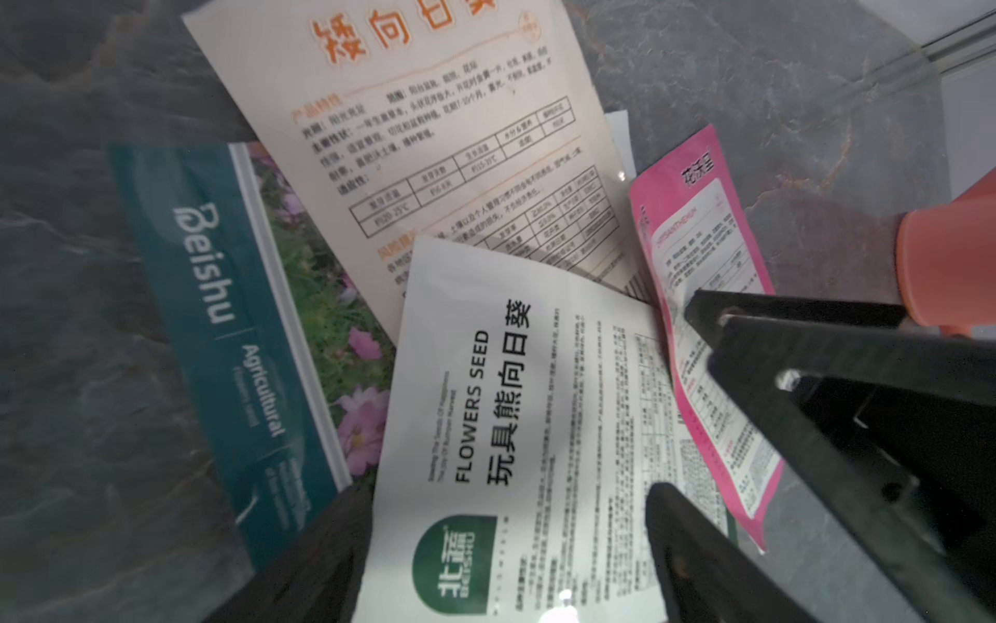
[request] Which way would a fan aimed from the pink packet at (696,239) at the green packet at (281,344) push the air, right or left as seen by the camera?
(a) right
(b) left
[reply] b
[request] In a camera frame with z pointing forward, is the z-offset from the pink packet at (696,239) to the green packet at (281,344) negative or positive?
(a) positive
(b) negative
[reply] b
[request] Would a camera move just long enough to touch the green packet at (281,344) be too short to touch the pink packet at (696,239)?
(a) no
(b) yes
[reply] b
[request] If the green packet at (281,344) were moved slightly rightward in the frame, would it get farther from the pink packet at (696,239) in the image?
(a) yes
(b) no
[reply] b
